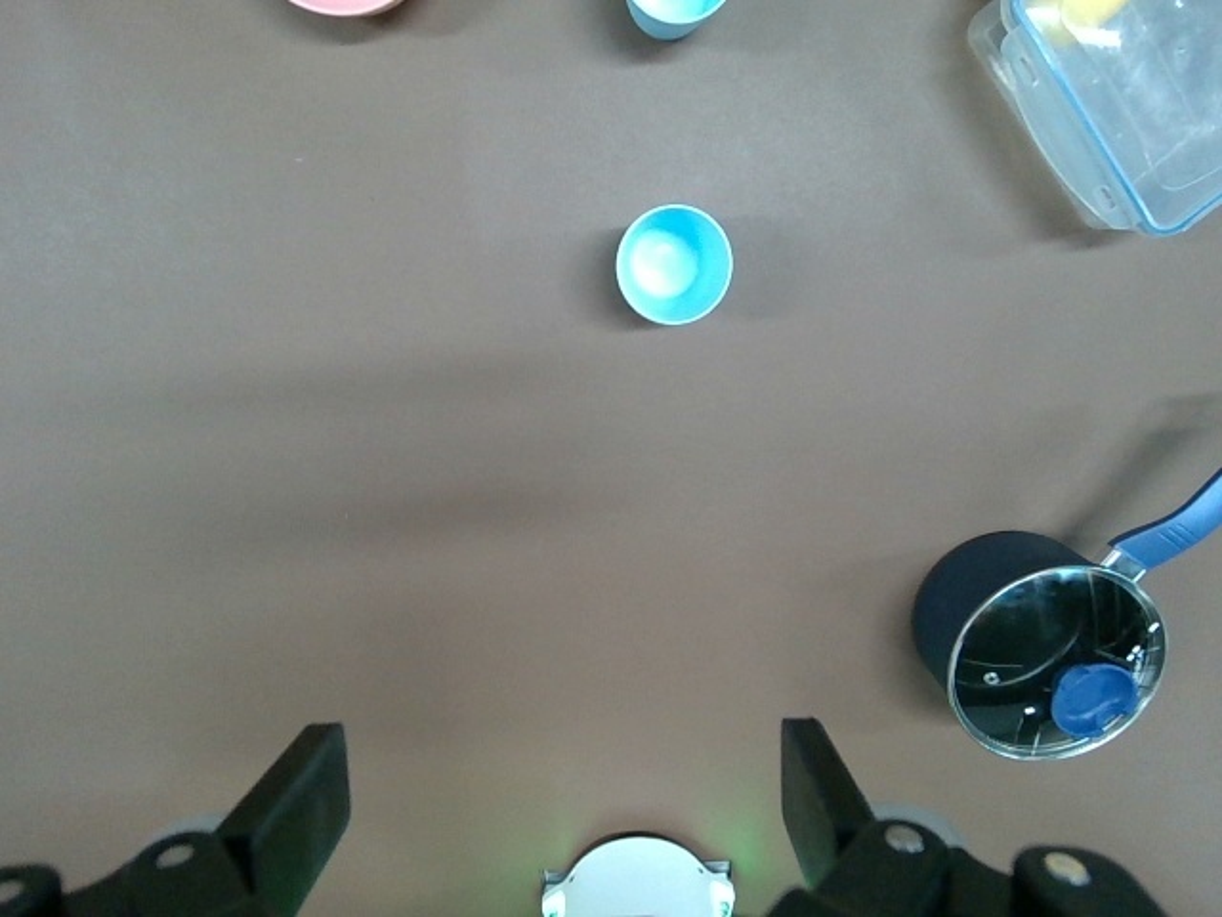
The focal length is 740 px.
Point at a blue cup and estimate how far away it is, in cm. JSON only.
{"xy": [673, 258], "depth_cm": 55.1}
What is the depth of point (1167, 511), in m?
0.625
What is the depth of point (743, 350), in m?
0.583
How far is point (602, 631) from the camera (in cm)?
64.8
